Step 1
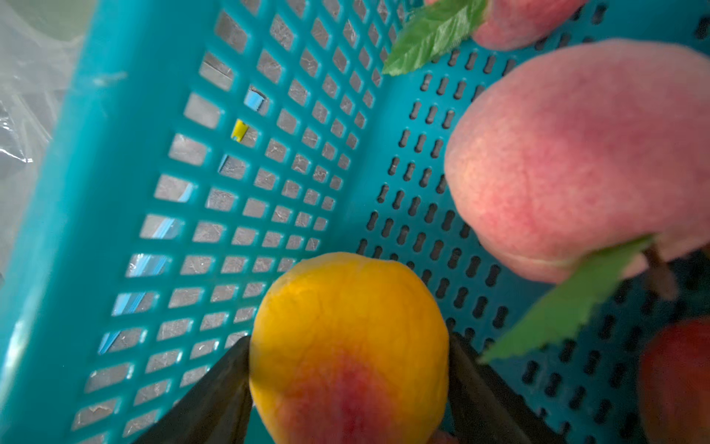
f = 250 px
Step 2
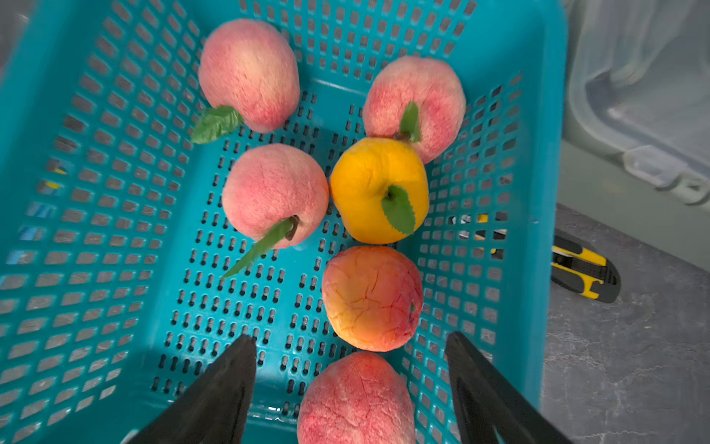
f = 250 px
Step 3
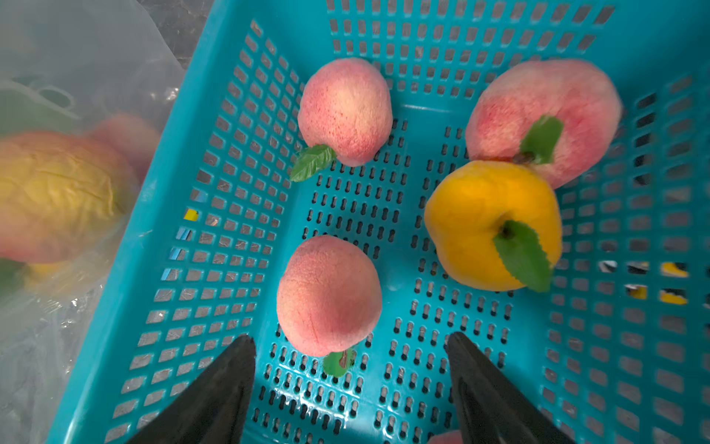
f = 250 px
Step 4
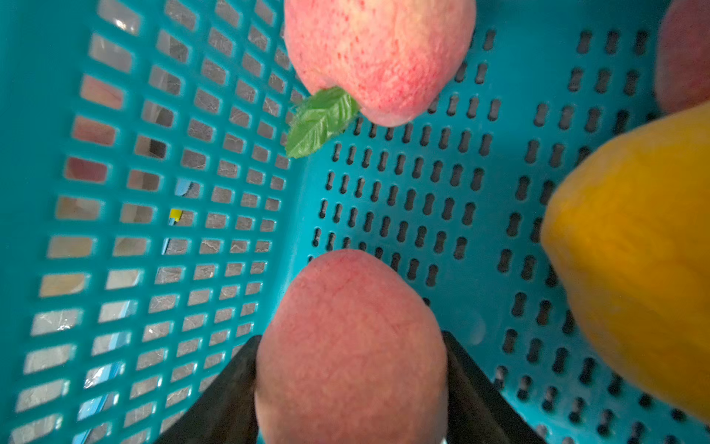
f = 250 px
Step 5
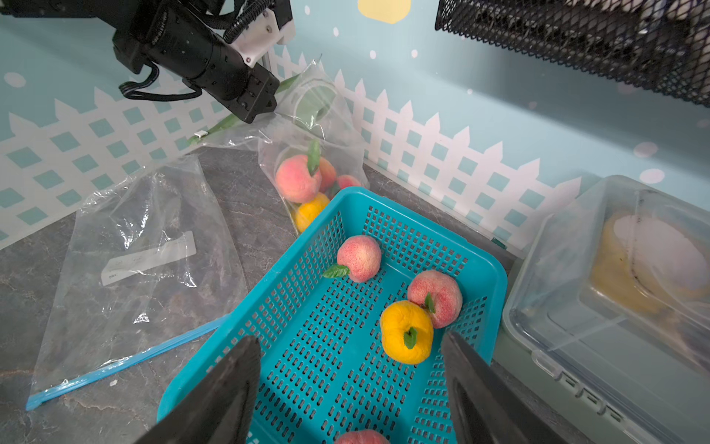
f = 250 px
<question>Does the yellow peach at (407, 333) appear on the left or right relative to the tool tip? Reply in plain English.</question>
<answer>Right for the yellow peach at (407, 333).</answer>
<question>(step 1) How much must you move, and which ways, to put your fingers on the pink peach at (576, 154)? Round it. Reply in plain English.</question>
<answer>Move 0.05 metres to the right, 0.07 metres up and 0.01 metres back.</answer>
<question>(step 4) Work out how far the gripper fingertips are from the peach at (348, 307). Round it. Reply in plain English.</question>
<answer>About 0.03 metres straight-line.</answer>
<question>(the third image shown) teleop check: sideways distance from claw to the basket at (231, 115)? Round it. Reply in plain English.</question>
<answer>About 0.07 metres to the left.</answer>
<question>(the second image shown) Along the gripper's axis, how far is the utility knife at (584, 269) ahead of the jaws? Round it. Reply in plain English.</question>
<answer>About 0.12 metres along the axis.</answer>
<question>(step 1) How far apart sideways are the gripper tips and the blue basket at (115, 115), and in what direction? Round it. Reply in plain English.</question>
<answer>Around 0.05 metres to the left.</answer>
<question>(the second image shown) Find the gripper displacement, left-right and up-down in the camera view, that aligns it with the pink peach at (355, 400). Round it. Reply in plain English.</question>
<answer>The offset is 0.00 metres to the right and 0.07 metres down.</answer>
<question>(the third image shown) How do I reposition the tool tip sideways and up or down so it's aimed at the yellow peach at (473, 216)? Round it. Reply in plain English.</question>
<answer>The offset is 0.07 metres to the right and 0.03 metres up.</answer>
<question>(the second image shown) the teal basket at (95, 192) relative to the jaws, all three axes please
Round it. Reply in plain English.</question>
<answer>0.15 metres to the left, 0.04 metres up and 0.07 metres forward from the fingertips.</answer>
